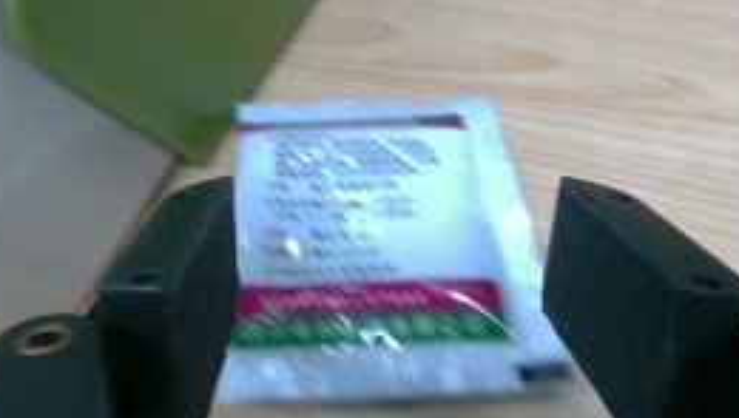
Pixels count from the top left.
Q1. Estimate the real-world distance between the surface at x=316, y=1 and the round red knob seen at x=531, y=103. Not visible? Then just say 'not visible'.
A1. not visible

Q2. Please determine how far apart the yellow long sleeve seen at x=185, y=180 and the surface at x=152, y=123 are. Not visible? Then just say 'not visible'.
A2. not visible

Q3. Would you say the white sachet seen at x=376, y=248 lies more than 7 cm from where the camera is? Yes or no? Not visible? Then just say 'not visible'.
A3. yes

